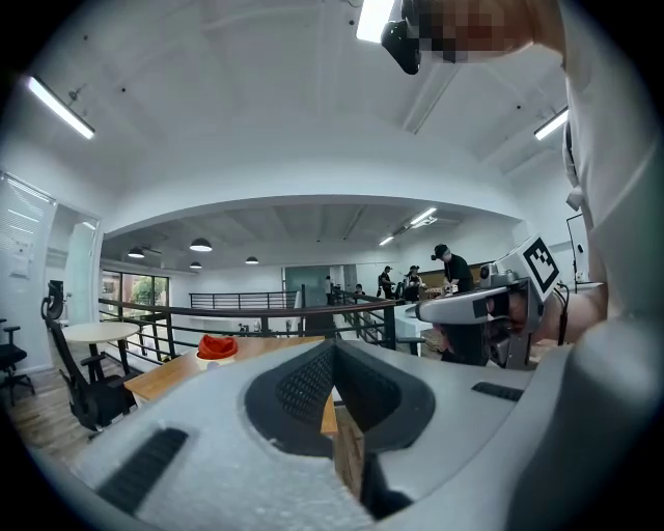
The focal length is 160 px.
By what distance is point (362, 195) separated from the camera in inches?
65.38

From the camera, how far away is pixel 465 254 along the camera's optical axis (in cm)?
400.7

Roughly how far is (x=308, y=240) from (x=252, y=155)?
5.530 meters

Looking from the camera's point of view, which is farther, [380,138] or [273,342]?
[380,138]

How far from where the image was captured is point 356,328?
60.96 inches

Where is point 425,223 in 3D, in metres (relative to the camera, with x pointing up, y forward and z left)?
(1.189, 4.260, -2.860)

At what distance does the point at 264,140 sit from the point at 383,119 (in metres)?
1.834

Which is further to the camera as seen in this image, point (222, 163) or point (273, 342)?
point (222, 163)

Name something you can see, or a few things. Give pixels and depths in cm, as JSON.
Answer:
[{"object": "container", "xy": [216, 347], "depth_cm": 58.7}]

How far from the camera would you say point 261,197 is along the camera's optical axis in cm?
154.1

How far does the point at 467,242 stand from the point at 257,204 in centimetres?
549.6

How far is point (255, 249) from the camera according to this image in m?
6.879

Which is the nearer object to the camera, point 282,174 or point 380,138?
point 282,174

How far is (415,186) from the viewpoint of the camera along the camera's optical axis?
1.753 meters

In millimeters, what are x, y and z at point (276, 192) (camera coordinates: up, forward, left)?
(761, 1562, 590)

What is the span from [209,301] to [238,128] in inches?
317.41

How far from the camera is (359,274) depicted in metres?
6.975

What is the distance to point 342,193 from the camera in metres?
1.631
